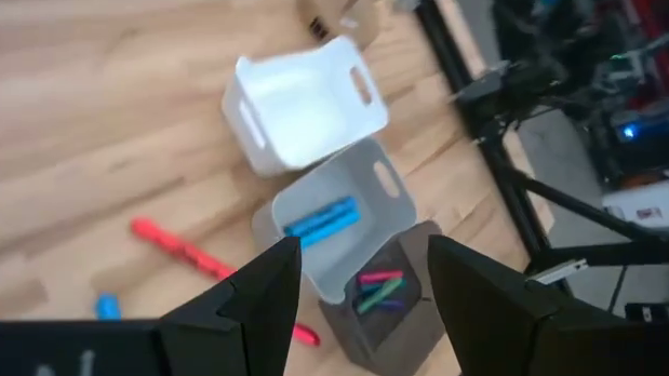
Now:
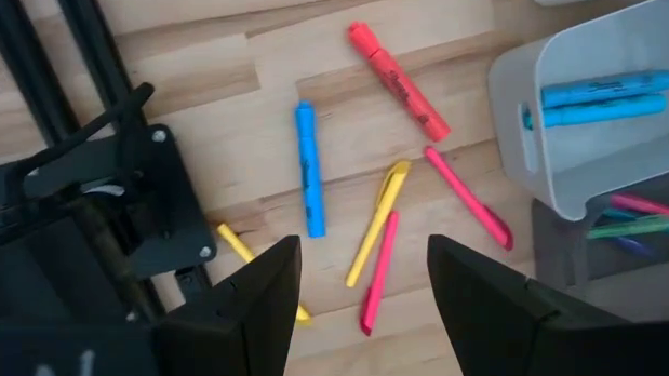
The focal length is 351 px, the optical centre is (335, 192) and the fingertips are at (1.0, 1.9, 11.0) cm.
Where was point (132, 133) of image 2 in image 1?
out of view
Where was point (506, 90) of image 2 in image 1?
[265, 234]
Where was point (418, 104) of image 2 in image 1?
[208, 263]
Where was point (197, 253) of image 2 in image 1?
out of view
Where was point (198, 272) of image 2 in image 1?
out of view
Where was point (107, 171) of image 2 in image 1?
out of view
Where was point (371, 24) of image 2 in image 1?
[150, 216]
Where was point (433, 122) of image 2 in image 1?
[224, 272]
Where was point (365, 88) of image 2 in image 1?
[159, 264]
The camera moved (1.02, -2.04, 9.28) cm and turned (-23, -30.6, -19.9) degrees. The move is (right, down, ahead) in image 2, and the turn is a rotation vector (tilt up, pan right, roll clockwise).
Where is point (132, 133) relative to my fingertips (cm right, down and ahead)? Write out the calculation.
In image 1: out of view, so can't triangulate
Estimated depth ≈ 27.4 cm
Right of the camera ≈ -16.1 cm
Down from the camera ≈ -4.7 cm
From the fingertips = (right, down, depth) - fingertips = (-16.1, -4.7, 27.4) - (1.0, 1.9, 11.0) = (-17.1, -6.6, 16.4) cm
Would the fingertips close on that exact spot? no
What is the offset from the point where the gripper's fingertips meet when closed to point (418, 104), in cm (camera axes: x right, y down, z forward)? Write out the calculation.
In image 1: (208, 263)
Lens distortion: small, but the shift is too small to rely on once the turn is undone
Estimated depth ≈ 29.2 cm
Right of the camera = (x - centre x) * depth / focal length = (418 - 335) * 29.2 / 351 = 6.9 cm
Down from the camera = (y - centre y) * depth / focal length = (104 - 192) * 29.2 / 351 = -7.3 cm
From the fingertips = (right, down, depth) - fingertips = (6.9, -7.3, 29.2) - (1.0, 1.9, 11.0) = (5.9, -9.2, 18.2) cm
Would the fingertips close on that exact spot? no
